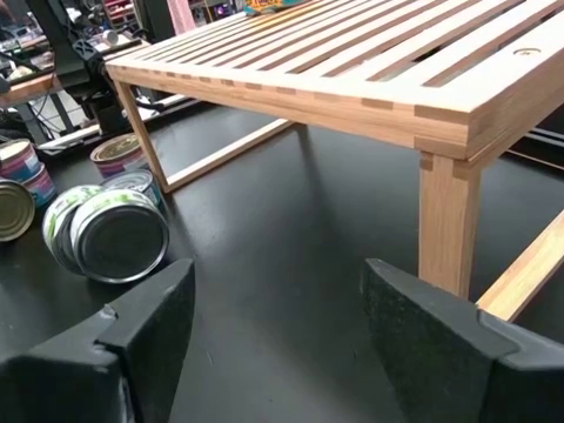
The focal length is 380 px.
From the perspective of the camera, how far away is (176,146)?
623 millimetres

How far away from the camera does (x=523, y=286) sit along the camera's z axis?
27.1cm

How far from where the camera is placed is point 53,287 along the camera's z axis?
36.9 centimetres

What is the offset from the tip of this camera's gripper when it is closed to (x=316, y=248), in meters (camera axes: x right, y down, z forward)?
(0.031, 0.015, 0.241)

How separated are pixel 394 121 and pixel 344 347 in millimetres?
168

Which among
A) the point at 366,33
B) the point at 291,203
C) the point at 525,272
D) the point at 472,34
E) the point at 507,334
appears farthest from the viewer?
the point at 291,203

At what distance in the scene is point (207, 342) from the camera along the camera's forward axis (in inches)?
11.10

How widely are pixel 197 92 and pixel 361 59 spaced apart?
116mm

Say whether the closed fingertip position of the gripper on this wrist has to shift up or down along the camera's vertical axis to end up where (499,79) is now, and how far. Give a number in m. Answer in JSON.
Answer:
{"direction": "up", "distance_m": 0.066}

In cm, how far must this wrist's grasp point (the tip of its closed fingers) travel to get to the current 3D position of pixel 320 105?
9.6

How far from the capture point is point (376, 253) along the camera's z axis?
331 millimetres

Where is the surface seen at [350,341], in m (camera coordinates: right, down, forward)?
(0.046, 0.088, 0.265)

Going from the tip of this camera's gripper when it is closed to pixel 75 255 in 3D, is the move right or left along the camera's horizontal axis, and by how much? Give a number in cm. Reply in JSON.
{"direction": "left", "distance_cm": 17.5}

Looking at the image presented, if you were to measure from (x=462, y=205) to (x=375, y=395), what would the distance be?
0.455 feet

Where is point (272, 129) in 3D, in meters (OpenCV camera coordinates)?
(-0.017, -0.123, 0.578)

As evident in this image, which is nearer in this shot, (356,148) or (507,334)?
(507,334)

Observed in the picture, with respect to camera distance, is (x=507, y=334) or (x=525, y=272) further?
(x=525, y=272)

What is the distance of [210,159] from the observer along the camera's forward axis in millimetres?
523

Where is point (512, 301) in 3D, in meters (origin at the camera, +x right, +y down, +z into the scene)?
(0.149, 0.058, 0.263)

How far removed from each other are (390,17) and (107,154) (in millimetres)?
418

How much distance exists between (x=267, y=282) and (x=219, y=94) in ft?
0.53

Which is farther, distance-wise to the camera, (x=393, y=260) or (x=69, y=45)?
(x=69, y=45)

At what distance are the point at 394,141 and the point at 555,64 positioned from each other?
6.8cm

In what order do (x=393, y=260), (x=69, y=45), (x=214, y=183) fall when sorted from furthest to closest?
(x=69, y=45) → (x=214, y=183) → (x=393, y=260)

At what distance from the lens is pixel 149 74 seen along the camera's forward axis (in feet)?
1.05

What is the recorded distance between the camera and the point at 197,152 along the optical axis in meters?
0.58

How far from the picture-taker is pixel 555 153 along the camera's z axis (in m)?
0.39
